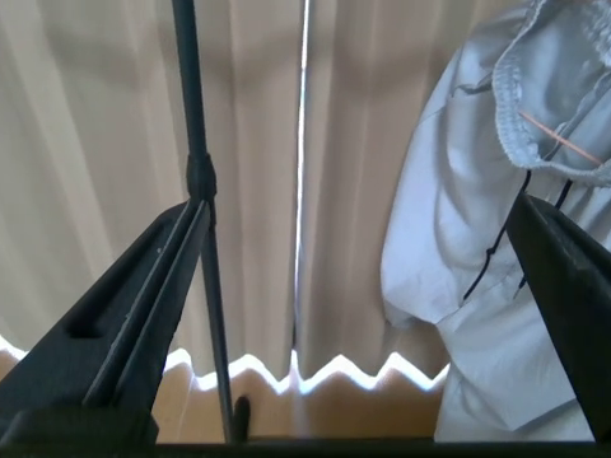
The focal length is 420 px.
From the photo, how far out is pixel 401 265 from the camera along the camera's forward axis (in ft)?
2.289

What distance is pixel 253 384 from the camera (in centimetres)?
109.5

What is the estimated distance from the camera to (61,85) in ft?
2.145

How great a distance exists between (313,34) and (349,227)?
0.357m

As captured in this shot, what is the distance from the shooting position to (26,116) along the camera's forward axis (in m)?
0.694

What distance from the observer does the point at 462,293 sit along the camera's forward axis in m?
0.587

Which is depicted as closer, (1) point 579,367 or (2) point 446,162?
(1) point 579,367

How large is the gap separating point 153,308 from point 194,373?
43.60 inches

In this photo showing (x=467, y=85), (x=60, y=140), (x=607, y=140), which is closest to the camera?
(x=607, y=140)

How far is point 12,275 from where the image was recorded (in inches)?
37.90

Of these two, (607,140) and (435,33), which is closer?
(607,140)

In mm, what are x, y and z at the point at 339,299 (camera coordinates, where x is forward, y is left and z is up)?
(930, -78, -159)

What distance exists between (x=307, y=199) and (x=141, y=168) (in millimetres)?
291

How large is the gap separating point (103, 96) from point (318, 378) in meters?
0.841

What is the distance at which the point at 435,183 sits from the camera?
0.655 metres

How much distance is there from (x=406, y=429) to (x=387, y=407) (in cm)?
6.9

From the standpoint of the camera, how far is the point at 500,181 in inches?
20.49

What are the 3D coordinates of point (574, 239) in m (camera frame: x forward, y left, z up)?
(0.108, -0.074, -0.003)

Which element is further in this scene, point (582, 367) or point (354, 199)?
point (354, 199)

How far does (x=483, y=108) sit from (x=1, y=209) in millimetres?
883

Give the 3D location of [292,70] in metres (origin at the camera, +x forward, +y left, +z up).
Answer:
(0.603, 0.018, 0.232)

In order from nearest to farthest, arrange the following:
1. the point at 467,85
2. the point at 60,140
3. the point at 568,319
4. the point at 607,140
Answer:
the point at 568,319 < the point at 607,140 < the point at 467,85 < the point at 60,140

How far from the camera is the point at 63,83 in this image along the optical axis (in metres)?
0.651
